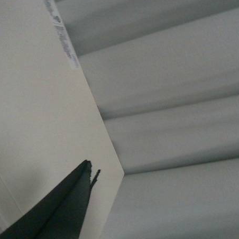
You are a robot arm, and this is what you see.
[request] What's the approach distance from the fingertips to the oven near (22, 118), in centimetres? Round it. Tell me briefly.
[reply] The oven near (22, 118): 7 centimetres.
[request] The oven near (22, 118) left of the gripper? Answer yes or no.
[reply] yes
